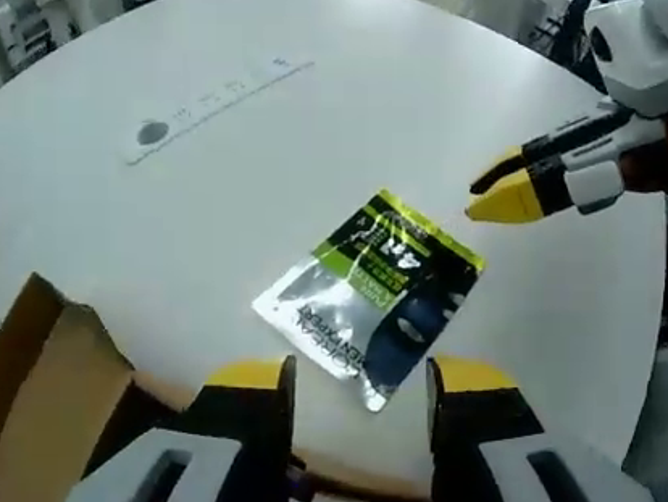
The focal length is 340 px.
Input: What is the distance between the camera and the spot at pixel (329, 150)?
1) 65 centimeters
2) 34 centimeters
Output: 2
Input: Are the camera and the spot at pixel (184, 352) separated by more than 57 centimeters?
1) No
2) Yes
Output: 1
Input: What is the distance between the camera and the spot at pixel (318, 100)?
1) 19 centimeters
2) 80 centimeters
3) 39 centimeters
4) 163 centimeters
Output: 3
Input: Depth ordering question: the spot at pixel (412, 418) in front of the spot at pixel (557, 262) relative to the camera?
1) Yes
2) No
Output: 1
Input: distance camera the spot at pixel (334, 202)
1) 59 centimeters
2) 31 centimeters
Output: 2
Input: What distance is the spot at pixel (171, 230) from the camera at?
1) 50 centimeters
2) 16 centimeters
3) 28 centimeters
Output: 3
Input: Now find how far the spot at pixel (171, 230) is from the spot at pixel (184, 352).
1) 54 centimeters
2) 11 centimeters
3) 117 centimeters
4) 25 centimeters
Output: 2
